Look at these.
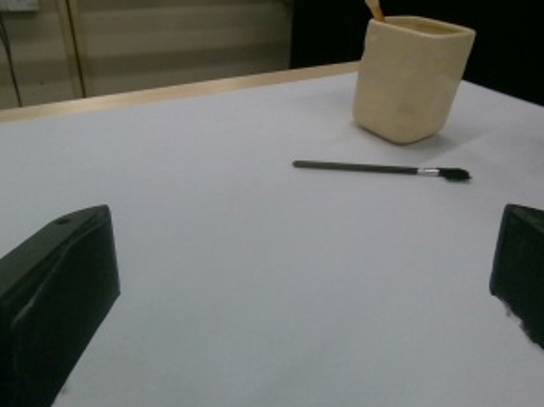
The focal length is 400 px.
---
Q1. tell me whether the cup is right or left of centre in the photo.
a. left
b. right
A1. b. right

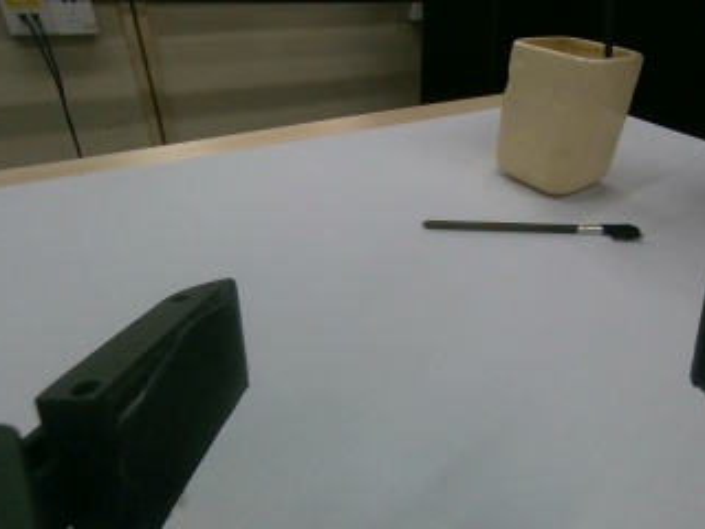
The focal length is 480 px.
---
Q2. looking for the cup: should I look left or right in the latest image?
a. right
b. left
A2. a. right

